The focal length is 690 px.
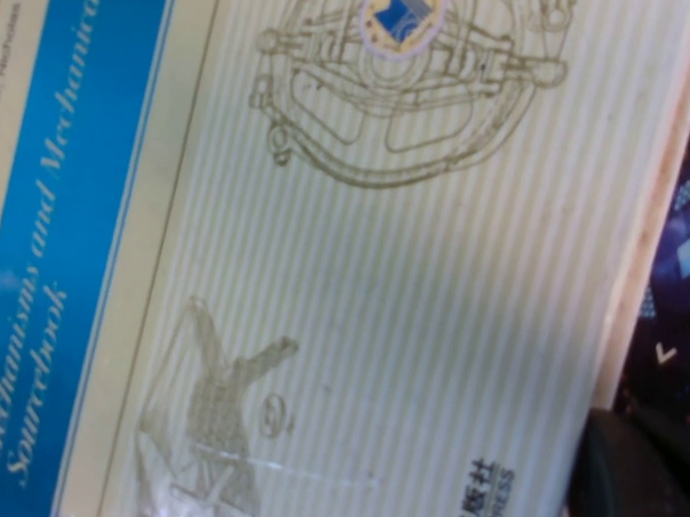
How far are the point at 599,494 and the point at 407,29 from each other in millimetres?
89

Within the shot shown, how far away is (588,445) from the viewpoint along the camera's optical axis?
0.109 metres

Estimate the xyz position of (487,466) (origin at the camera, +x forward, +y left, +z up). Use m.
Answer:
(0.122, -0.025, -0.037)

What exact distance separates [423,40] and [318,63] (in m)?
0.023

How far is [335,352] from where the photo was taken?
0.137 m

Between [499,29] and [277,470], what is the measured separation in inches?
3.76

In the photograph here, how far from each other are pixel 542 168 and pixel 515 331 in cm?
2.9

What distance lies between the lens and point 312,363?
139 mm

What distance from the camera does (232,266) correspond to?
149mm

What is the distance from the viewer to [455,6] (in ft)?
0.429

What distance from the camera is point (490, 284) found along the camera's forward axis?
0.124m

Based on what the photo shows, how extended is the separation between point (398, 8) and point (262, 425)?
0.287ft

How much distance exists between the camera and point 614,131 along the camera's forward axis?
0.117 metres

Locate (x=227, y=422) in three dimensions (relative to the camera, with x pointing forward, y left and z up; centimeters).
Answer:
(14.7, 2.5, -3.5)

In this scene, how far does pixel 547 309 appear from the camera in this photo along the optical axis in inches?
4.71

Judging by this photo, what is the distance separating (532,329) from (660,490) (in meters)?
0.039

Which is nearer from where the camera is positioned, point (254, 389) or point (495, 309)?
point (495, 309)

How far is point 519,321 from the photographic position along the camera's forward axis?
4.78 inches

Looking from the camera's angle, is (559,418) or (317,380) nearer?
(559,418)

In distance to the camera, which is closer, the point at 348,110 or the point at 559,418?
the point at 559,418

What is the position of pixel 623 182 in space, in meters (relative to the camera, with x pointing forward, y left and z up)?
(0.116, -0.046, 0.013)
